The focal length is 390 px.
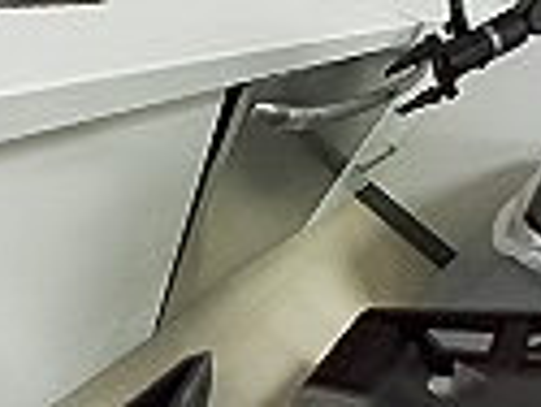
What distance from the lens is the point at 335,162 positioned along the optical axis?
1032 millimetres

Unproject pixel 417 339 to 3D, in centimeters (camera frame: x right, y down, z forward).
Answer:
(19.0, 17.7, 50.9)

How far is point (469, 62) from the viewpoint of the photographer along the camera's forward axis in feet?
2.12

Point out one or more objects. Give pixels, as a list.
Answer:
- dishwasher (261, 205)

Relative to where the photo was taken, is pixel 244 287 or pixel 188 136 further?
pixel 244 287

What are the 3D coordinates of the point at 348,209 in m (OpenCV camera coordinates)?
(0.338, 0.028, 1.710)

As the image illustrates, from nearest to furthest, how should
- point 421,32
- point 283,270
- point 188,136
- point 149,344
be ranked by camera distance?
point 188,136, point 421,32, point 149,344, point 283,270

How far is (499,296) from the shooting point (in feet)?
2.95

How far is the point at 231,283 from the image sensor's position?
49.46 inches

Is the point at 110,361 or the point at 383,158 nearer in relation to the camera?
the point at 110,361

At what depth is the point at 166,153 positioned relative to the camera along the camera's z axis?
0.48m

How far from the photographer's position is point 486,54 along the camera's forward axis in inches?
25.26

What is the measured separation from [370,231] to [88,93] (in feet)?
4.88

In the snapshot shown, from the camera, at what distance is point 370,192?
1702 mm

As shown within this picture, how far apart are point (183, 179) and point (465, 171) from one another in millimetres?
1219

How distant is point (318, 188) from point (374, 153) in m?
0.33

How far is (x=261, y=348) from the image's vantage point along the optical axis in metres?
1.15

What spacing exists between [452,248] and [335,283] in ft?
1.77
